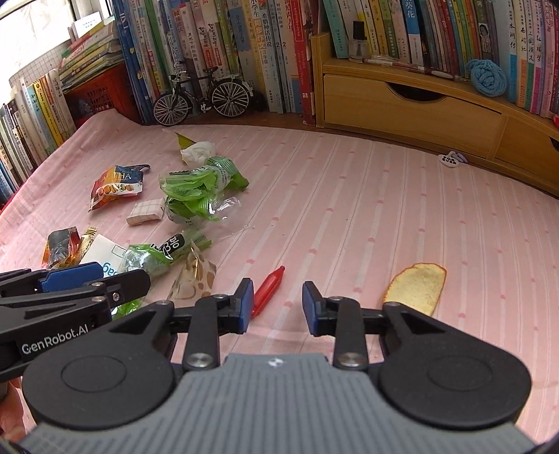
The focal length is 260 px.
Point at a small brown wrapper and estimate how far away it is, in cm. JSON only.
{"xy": [193, 284], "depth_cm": 17.3}
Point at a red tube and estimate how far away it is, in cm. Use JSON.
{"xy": [272, 281], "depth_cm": 18.6}
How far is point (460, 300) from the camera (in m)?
0.159
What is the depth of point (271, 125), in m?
0.365
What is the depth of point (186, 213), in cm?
19.2
